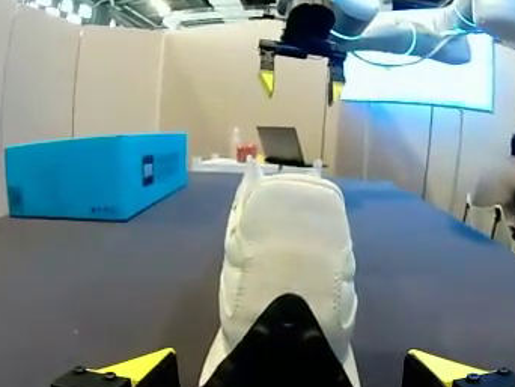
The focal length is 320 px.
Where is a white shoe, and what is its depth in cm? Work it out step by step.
Position in the image: (288, 264)
Opposite edges: (282, 363), (297, 176)
Span in pixels = √((297 - 282)² + (363 - 176)²) = 188 px
Physical span ≈ 7.9 cm
Distance from the camera = focal length · physical span / span in pixels = 320 · 7.9 / 188 = 13.4 cm
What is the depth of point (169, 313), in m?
0.24
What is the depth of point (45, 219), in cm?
45.6
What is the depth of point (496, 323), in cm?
24.4
